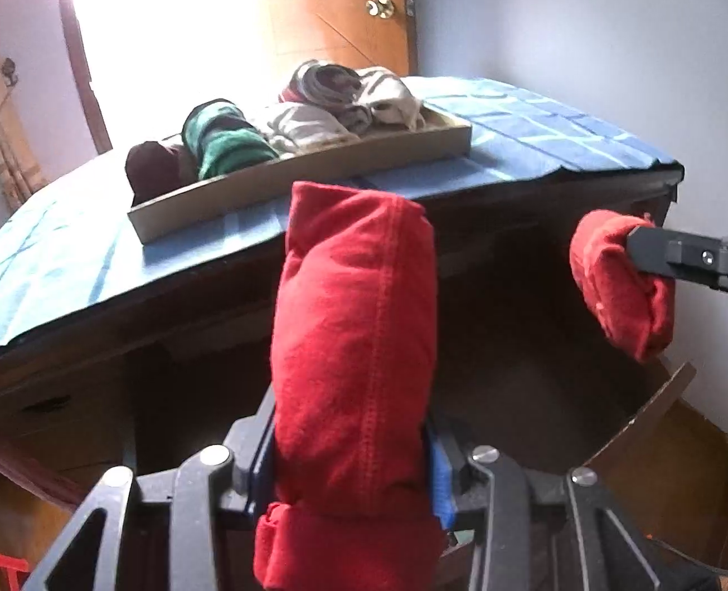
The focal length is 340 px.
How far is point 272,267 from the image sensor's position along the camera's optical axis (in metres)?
0.22

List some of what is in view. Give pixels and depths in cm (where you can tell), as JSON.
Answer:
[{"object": "cloth-covered tabletop", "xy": [528, 136], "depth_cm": 36.8}, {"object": "open drawer", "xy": [639, 420]}, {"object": "upper-centre tray", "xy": [306, 172], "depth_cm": 25.9}, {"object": "red roll", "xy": [355, 347], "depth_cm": 8.8}]

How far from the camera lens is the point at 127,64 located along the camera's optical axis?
2.884 ft

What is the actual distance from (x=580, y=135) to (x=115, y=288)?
58.3 cm

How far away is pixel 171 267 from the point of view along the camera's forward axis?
0.21m

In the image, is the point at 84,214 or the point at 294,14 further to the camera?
the point at 294,14

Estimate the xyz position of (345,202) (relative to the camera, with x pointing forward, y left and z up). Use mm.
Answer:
(120, 7, 33)

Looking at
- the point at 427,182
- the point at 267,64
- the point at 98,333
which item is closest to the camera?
the point at 98,333

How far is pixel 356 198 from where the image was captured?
0.391 feet

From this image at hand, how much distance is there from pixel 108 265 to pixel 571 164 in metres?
0.44

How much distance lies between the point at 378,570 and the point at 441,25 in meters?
1.11

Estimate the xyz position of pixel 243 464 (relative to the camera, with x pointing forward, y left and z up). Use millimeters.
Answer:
(70, 28, -40)

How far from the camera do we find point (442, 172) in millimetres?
281

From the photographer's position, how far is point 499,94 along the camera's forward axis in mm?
573

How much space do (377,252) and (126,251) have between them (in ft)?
0.78

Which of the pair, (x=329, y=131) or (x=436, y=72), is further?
(x=436, y=72)

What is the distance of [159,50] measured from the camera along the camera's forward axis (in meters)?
0.93

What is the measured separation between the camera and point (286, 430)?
0.272 feet
